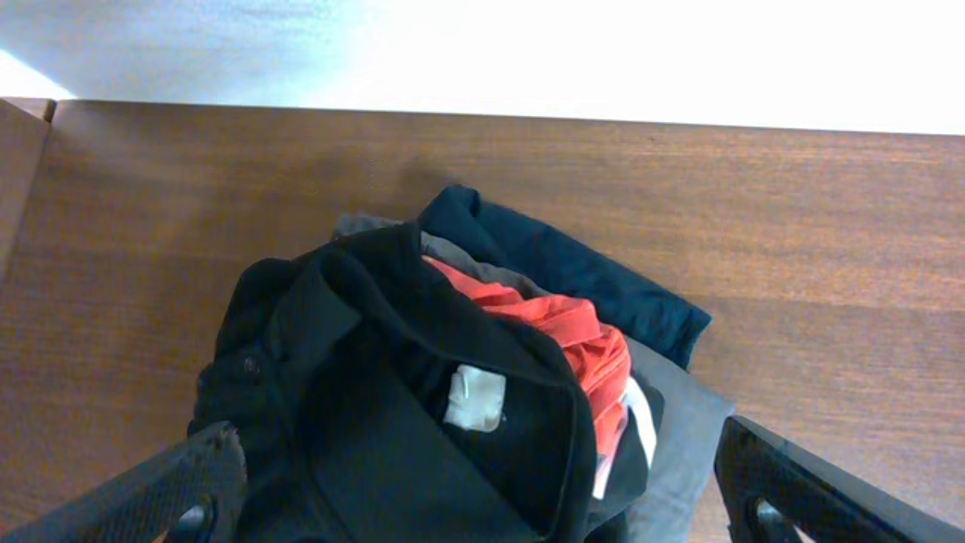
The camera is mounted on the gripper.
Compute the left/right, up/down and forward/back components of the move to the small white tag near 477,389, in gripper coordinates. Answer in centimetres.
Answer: left by 0.3, down by 8.1 and forward by 11.4
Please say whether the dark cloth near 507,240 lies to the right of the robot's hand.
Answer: yes
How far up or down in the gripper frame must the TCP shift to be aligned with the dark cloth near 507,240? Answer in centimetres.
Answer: down by 7.7
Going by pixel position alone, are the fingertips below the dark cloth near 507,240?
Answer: yes
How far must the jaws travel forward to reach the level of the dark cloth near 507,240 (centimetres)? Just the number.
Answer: 29.0
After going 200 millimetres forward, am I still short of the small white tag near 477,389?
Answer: no
